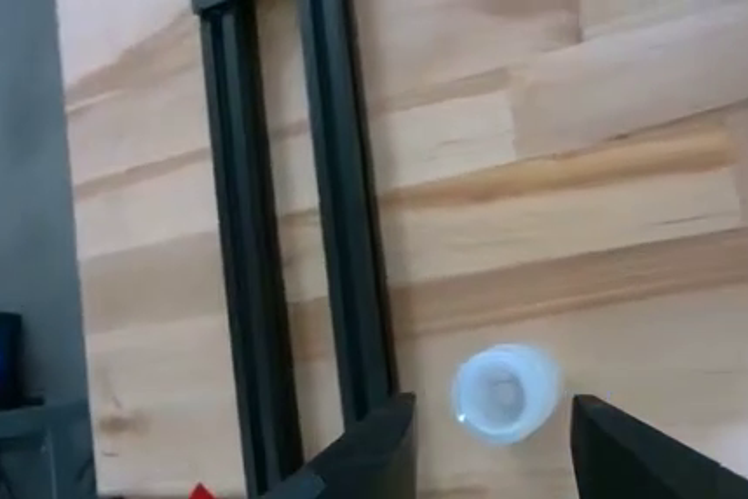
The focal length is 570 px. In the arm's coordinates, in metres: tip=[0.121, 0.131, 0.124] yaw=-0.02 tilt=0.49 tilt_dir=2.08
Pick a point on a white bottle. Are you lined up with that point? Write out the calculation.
White bottle: pixel (504, 391)
Going straight down, the gripper lands at: (542, 392)
Gap right in the picture ≈ -0.012 m
Gap up in the picture ≈ 0.001 m
Picture right, in the arm's axes = (cos(yaw), sin(yaw)) = (cos(-0.02), sin(-0.02)) = (1.000, -0.020)
Picture up, in the arm's axes = (-sin(yaw), cos(yaw)) = (0.020, 1.000)
Move = gap right · picture right + gap up · picture up = -0.012 · (1.000, -0.020) + 0.001 · (0.020, 1.000) = (-0.012, 0.001) m
Target = tip + move = (0.121, 0.131) + (-0.012, 0.001) = (0.109, 0.132) m
Length of the move = √((-0.012)² + 0.001²) = 0.012 m
Lined up (within 0.02 m)? 0.012 < 0.02, so yes
